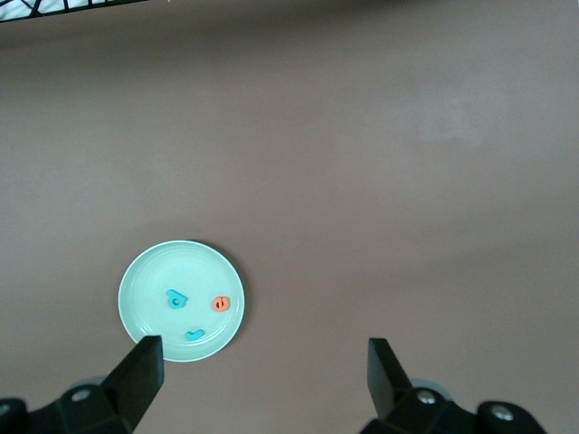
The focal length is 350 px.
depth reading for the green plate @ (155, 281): 56.7cm
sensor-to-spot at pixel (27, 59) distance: 53.4cm
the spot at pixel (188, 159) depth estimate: 55.7cm
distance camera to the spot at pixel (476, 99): 57.0cm
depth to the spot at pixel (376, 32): 55.4cm
